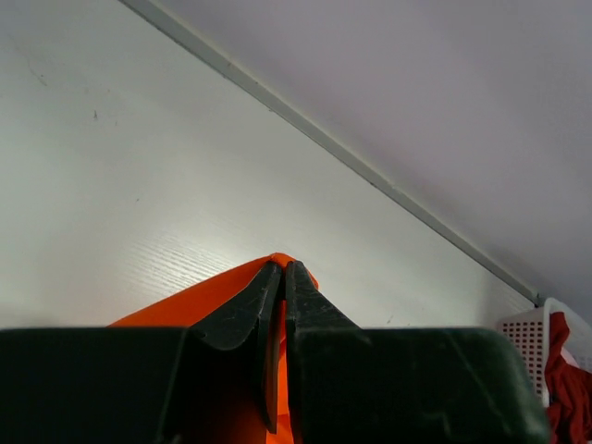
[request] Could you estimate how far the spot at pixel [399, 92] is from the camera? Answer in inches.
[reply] I'd say 18 inches.
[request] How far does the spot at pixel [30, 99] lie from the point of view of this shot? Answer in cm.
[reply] Maybe 33 centimeters.
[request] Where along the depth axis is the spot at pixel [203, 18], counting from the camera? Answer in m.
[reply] I'd estimate 0.44 meters.
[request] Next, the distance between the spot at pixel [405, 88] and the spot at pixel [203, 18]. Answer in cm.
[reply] Around 26 centimeters, point to point.
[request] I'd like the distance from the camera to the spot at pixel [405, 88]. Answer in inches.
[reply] The camera is 18 inches from the spot at pixel [405, 88].
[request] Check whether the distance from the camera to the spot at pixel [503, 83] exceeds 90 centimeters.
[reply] No
